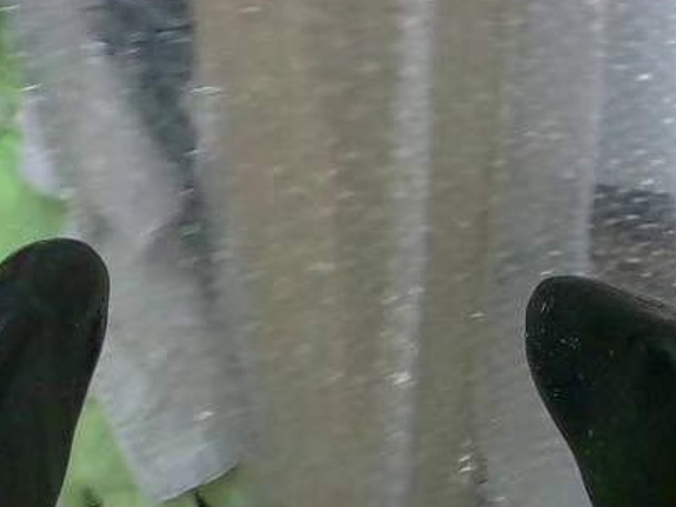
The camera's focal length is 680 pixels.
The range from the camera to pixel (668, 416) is 7.3 centimeters.
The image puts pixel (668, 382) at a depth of 7.3 centimeters.
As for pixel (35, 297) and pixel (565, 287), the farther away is pixel (565, 287).
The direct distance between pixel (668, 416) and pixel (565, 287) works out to 2.5 centimeters.
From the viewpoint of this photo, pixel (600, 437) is 8.8 centimeters away.
